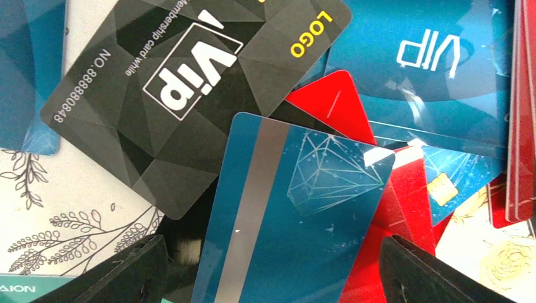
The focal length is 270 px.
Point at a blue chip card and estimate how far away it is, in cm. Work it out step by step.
Location: (304, 177)
Edges: (213, 205), (362, 240)
Apparent size = √((362 − 213)² + (240 − 205)²) = 153 px
Actual size ≈ 5.3 cm
Distance from the camera = focal length × actual size / apparent size = 270 × 5.3 / 153 = 9.4 cm
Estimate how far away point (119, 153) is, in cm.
8.6
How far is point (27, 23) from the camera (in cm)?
7.8
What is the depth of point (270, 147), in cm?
8.6
